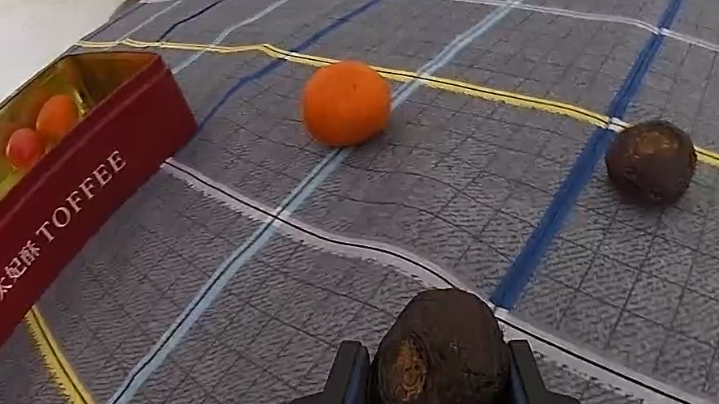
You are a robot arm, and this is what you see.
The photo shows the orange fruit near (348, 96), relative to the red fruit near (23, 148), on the right.
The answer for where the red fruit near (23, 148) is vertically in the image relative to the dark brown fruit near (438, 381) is up.
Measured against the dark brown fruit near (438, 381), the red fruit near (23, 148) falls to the left in the image.
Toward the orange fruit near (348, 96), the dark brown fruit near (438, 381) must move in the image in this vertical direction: up.
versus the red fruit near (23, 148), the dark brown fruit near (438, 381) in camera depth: closer
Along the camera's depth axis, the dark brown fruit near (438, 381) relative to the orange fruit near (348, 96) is closer.
